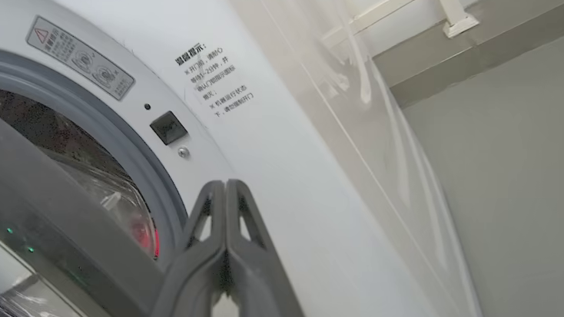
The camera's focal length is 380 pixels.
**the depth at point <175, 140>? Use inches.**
Maybe 11.0 inches.

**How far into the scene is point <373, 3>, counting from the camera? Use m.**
Point <373, 3> sits about 1.205 meters away.

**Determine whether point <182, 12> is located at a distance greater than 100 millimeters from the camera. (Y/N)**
Y

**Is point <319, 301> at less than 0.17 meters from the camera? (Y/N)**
N

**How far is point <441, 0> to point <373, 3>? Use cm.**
Roughly 19.3 centimeters in a straight line.

